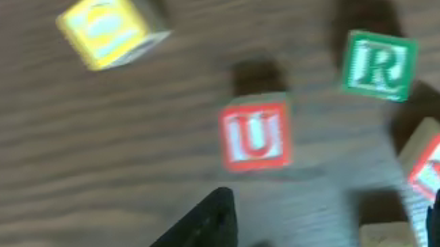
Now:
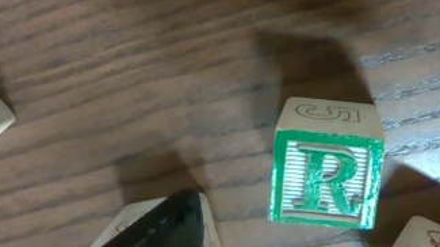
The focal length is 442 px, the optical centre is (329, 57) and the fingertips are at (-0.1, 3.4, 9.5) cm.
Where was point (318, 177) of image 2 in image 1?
[374, 65]
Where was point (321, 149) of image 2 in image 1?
[379, 47]
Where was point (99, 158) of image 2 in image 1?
[222, 63]
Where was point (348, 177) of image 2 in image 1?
[392, 66]
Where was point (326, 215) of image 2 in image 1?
[376, 90]
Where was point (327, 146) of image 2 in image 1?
[383, 45]
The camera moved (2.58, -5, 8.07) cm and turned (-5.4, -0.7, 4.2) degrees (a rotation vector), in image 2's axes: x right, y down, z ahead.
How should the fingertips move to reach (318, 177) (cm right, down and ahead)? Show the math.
In image 1: (374, 65)
Lens distortion: small
With the camera's turn undone = (374, 65) rotated by (5.4, 0.7, -4.2) degrees = (379, 20)
Shift in y = 20 - 177 = -157 px
Pixels from centre = 20 - 57 = -37 px
Depth = (focal length · move down - pixels from centre · move ahead) / shift = (442 · (-5) - (-37) · 8.07) / (-157) = (-2210 - (-298.59)) / (-157) = -1911.41 / (-157) = 12.2 cm
Right of the camera = (x - centre x) · depth / focal length = (318 - 329) · 12.2 / 442 = -0.3 cm
Down from the camera = (y - centre y) · depth / focal length = (177 - 57) · 12.2 / 442 = 3.3 cm
Offset = (right, down, depth) - fingertips = (-0.3, 3.3, 12.2) - (-0.1, 3.4, 9.5) = (-0.2, -0.1, 2.7) cm
Between the fingers? no
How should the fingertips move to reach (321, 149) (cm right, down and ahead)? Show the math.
In image 1: (379, 47)
Lens distortion: small
With the camera's turn undone = (379, 47) rotated by (5.4, 0.7, -4.2) degrees = (382, 1)
Shift in y = 1 - 149 = -148 px
Pixels from centre = 1 - 57 = -56 px
Depth = (focal length · move down - pixels from centre · move ahead) / shift = (442 · (-5) - (-56) · 8.07) / (-148) = (-2210 - (-451.92)) / (-148) = -1758.08 / (-148) = 11.9 cm
Right of the camera = (x - centre x) · depth / focal length = (321 - 329) · 11.9 / 442 = -0.2 cm
Down from the camera = (y - centre y) · depth / focal length = (149 - 57) · 11.9 / 442 = 2.5 cm
Offset = (right, down, depth) - fingertips = (-0.2, 2.5, 11.9) - (-0.1, 3.4, 9.5) = (-0.1, -0.9, 2.4) cm
Between the fingers? no
